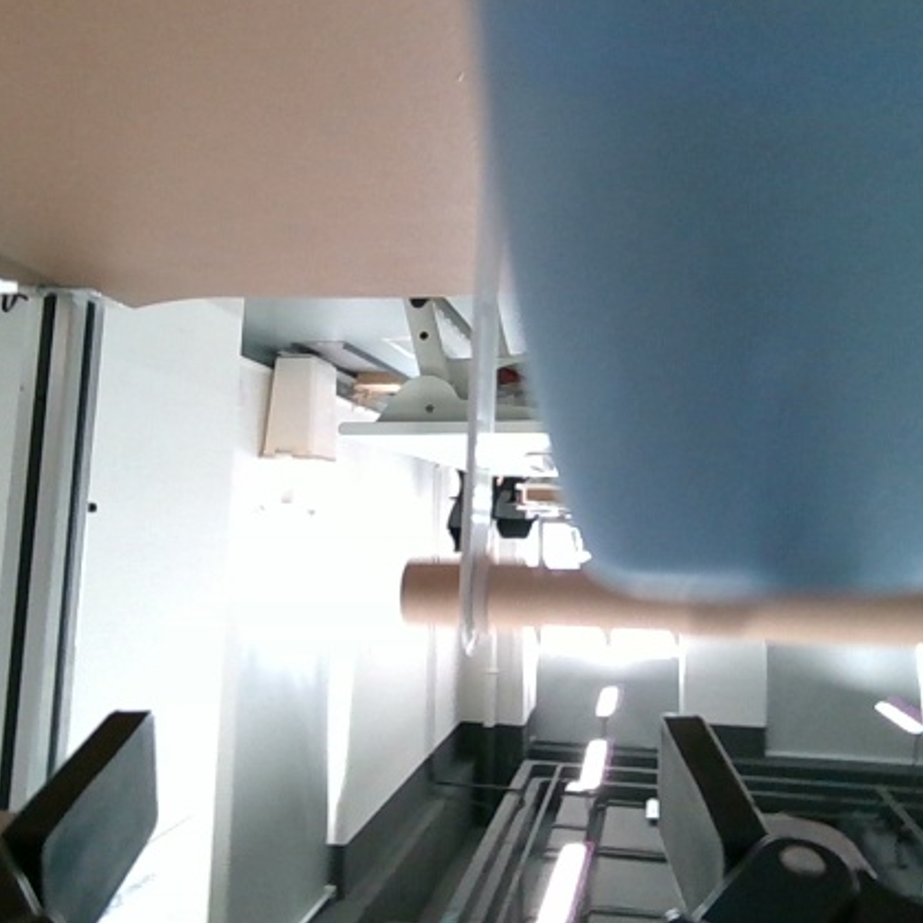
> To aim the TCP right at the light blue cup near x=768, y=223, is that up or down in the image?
Up
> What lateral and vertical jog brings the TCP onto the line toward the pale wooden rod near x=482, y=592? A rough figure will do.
Right by 1 cm, up by 3 cm
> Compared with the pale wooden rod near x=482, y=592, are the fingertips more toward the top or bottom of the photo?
Bottom
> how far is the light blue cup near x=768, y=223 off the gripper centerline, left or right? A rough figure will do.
Right by 6 cm
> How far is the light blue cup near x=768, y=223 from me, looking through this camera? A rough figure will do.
14 cm
